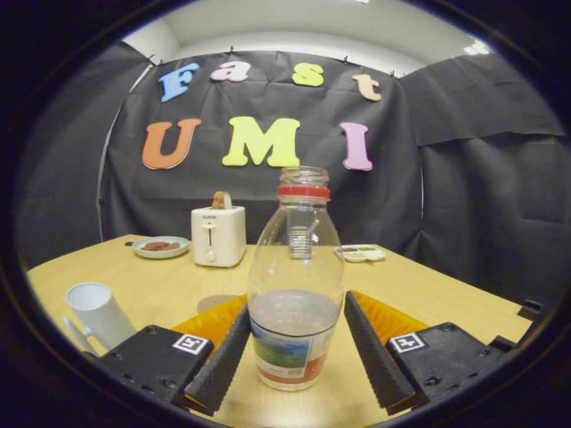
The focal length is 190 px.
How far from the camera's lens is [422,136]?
84.7 centimetres

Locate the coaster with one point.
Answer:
(214, 304)

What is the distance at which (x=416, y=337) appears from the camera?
0.188 ft

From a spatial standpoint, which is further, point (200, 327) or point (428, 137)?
point (428, 137)

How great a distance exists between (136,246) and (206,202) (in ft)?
1.208

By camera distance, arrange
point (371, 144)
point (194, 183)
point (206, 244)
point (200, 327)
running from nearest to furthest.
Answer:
point (200, 327), point (206, 244), point (194, 183), point (371, 144)

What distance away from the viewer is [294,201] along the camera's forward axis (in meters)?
0.114

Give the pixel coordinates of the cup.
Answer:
[97,313]

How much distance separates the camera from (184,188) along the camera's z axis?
0.767 m

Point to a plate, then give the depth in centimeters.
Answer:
(160, 245), 54.4 centimeters

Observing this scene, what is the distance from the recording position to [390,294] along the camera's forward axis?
12.00 inches

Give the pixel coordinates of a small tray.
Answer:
[363,252]

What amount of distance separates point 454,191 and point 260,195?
0.936 meters

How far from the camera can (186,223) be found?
765mm

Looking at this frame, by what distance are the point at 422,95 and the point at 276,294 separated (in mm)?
1428

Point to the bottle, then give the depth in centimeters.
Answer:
(295, 285), 10.1 centimeters

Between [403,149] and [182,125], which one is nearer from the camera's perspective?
[182,125]

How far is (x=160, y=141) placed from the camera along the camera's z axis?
2.491ft

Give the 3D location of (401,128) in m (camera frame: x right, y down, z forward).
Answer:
(0.660, -0.588, 0.885)

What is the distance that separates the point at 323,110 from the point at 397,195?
0.628 meters

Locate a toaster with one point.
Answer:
[218,235]

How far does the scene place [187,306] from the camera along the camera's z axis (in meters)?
0.247

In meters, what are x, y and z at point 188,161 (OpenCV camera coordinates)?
(-0.437, -0.270, 0.773)
